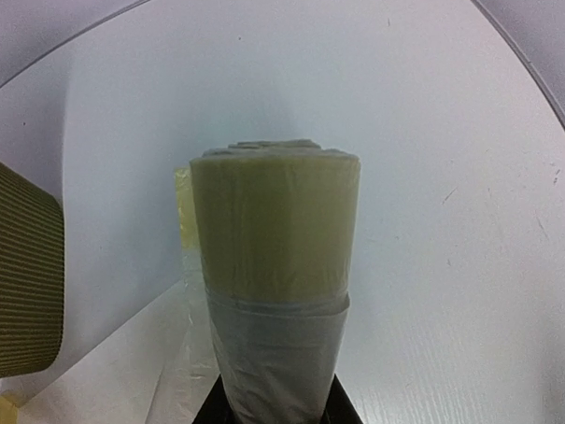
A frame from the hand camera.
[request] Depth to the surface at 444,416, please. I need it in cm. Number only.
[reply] 18.9
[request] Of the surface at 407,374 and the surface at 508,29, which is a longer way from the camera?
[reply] surface at 508,29
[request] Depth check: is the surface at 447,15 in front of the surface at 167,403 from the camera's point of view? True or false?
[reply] false
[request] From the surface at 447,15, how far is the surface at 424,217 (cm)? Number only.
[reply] 25.8
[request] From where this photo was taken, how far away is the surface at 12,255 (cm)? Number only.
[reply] 19.5
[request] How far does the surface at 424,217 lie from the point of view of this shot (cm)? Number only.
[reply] 23.6
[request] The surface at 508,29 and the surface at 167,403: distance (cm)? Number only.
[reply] 53.5
